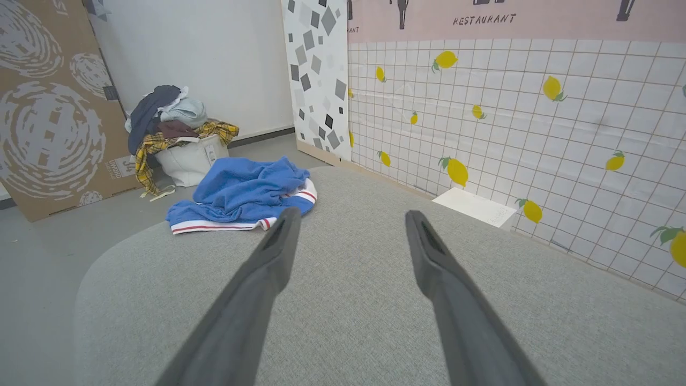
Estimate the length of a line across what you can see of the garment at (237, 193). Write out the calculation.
Physical size ~ 21.3 cm
Opposite edges: (192, 196), (315, 190)
Size in pixels = sqrt((315 - 192)**2 + (196 - 190)**2) = 123 px
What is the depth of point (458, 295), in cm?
7.0
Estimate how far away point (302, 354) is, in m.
0.24
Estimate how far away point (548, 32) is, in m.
0.62
